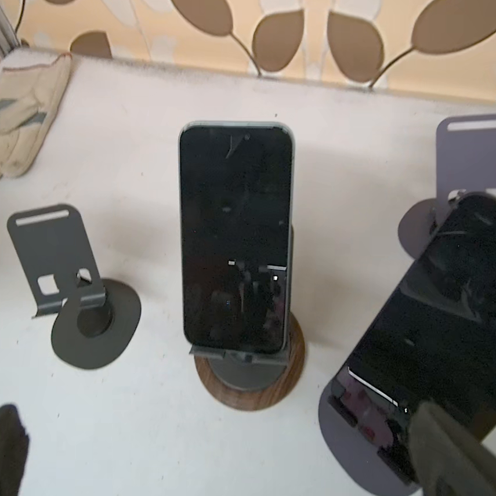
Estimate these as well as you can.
[request] I'm curious, is the phone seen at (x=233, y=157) wider than 50 millimetres? Yes or no?
[reply] Yes.
[request] The wood-based stand seen at (x=249, y=401) stays put; if you carried the grey stand seen at (x=67, y=263) there, would you move it right or left across the image?
[reply] right
[request] In the picture, would the grey stand seen at (x=67, y=263) be moved right or left to get to the phone?
[reply] right
[request] Considering only the image's vertical axis, to reach the grey stand seen at (x=67, y=263), which way does the wood-based stand seen at (x=249, y=401) need to move?
[reply] up
[request] If the robot picked up the phone, which way would it have to carry it in the image to reach the grey stand seen at (x=67, y=263), down or up?
[reply] down
